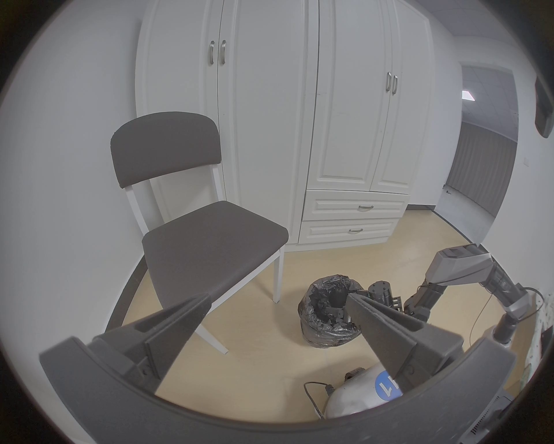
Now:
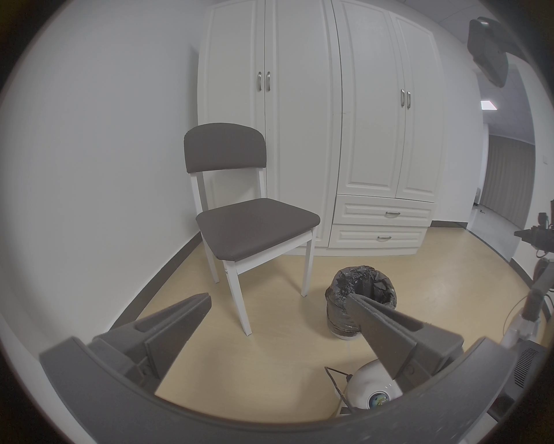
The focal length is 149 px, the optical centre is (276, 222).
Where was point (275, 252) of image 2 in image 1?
[238, 285]
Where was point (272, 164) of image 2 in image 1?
[228, 156]
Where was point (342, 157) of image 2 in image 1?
[313, 147]
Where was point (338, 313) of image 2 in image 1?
[313, 334]
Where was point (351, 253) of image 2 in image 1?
[322, 246]
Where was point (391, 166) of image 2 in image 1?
[367, 158]
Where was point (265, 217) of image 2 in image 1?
[221, 239]
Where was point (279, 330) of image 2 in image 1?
[255, 343]
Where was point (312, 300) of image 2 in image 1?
[285, 306]
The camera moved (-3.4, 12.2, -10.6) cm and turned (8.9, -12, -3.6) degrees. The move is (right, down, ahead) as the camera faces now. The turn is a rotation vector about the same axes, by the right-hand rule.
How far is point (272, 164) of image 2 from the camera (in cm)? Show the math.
Match in image 1: (228, 156)
Lens distortion: small
Without the rotation = (228, 156) rotated by (-8.9, 12, 3.6) degrees = (265, 182)
Parallax in y = 182 − 164 = 18 px
Pixels from centre = 182 − 222 = -40 px
Depth = (focal length × move down − pixels from centre × move ahead) / parallax = (149 × 12.2 − (-40) × (-10.6)) / 18 = (1817.8 − 424) / 18 = 1393.8 / 18 = 77.4 cm
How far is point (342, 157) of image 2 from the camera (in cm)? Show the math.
Match in image 1: (313, 147)
Lens distortion: too large to triangulate
Depth by eye ≈ 72.5 cm
